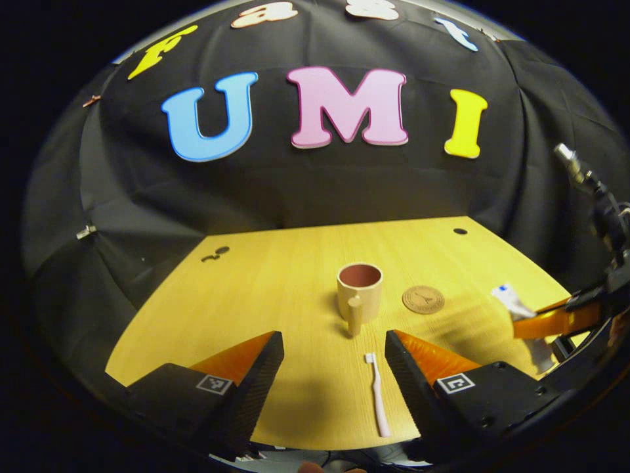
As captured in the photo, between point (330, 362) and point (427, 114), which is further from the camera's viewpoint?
point (427, 114)

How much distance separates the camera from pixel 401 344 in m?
0.11

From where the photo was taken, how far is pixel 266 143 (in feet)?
1.85

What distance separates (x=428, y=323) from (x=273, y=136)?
662 mm

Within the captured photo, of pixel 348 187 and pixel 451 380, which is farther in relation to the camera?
pixel 348 187

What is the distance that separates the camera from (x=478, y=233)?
1.969 feet

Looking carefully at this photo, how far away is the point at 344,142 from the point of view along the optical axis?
0.57 meters

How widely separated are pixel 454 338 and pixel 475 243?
433 mm

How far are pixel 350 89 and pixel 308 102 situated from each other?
0.13 m

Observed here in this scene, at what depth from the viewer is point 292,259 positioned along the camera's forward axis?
57.5 cm

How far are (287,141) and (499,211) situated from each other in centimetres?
91.7

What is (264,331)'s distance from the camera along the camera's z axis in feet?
1.14

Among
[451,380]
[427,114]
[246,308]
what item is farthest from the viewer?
[427,114]

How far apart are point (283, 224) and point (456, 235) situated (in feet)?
2.01

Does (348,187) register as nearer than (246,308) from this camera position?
No

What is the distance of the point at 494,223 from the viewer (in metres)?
0.69

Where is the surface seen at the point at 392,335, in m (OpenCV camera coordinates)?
(0.054, 0.081, 0.128)

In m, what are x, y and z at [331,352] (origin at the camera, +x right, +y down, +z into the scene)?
(0.023, 0.213, 0.293)

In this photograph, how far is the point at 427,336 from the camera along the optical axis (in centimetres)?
28.7

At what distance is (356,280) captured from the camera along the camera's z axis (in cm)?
37.3

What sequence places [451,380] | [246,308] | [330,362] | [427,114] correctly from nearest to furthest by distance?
[451,380], [330,362], [246,308], [427,114]

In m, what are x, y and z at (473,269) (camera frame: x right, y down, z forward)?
(0.411, 0.095, 0.429)

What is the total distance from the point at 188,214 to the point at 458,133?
1011 millimetres
